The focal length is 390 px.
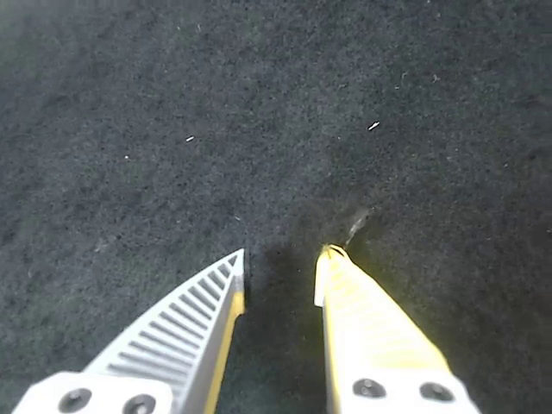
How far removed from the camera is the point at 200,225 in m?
0.141

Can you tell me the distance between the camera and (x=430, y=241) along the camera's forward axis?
0.452ft

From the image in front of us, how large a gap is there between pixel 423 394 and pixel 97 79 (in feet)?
0.482

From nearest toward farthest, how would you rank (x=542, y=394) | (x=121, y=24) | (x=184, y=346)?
1. (x=184, y=346)
2. (x=542, y=394)
3. (x=121, y=24)

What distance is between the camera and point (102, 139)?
0.482ft

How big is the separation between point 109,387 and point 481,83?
0.153 metres

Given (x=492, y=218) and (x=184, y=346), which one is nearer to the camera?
(x=184, y=346)

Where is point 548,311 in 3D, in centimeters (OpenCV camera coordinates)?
(9.6, 3.7, 13.4)

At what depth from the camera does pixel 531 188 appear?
0.140 metres

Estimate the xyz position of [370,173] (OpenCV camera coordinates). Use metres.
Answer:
(0.038, -0.010, 0.142)

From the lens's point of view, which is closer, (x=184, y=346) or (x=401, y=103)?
(x=184, y=346)

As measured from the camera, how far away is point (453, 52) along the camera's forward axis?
0.486 feet

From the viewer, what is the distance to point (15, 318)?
0.138m

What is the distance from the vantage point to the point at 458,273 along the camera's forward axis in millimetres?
136

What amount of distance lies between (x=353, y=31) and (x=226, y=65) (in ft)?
0.164

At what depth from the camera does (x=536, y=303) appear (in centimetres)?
13.4

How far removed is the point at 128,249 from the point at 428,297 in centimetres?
10.6

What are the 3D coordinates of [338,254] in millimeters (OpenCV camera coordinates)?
(23, 17, 127)

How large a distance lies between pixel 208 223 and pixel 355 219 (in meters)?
0.053

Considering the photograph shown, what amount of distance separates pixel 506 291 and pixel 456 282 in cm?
1.7

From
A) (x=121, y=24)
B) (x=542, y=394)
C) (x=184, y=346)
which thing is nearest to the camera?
(x=184, y=346)

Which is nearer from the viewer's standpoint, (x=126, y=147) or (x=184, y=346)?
(x=184, y=346)

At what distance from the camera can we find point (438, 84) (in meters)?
0.146
